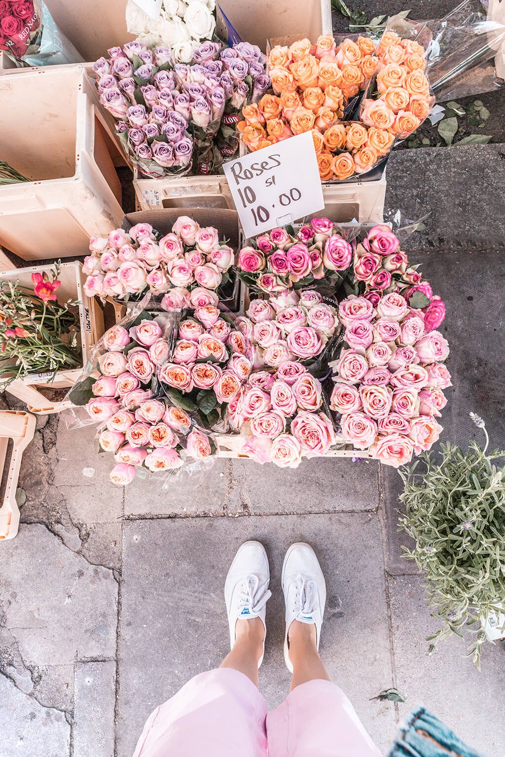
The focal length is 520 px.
1. Estimate the distance from the camera to the white cardboard sign near column 275, row 184. A rough figure will do.
0.84 m.
2. Estimate the distance from the camera to the shoelace near column 306, row 596. A rough figure will do.
1.10 m.
3. Estimate the distance from the camera to the spot at column 397, row 419. A rough figure will do.
0.74 m.
4. Estimate the distance from the camera to the white sneaker near column 247, row 587. A rough figure will do.
1.10 m.
5. Estimate the distance from the camera to the bouquet of pink rose near column 390, row 375. A rough figure will do.
0.77 m.
6. Estimate the distance from the camera to the spot at column 315, row 421. A rough figure will do.
0.74 m.
7. Say the depth of the spot at column 160, row 121. A rough figure will do.
0.88 m.
8. Is the spot at column 357, row 189 less than 2 m away from where the picture was taken? Return a boolean.
True
